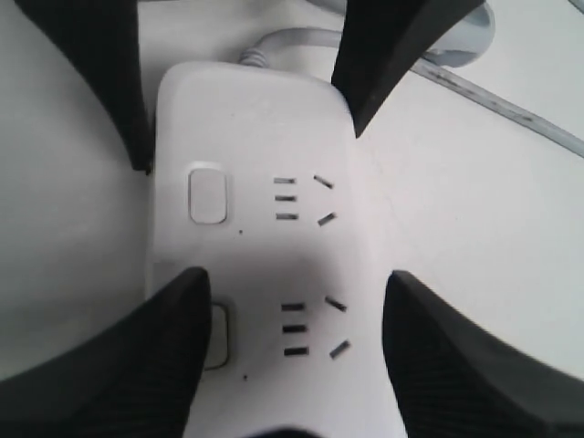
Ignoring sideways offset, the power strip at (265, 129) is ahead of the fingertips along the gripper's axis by 55 millimetres.
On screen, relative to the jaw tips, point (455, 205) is higher.
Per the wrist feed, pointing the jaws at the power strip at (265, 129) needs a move up.
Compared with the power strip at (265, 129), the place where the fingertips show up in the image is lower.
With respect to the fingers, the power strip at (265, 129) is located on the left.
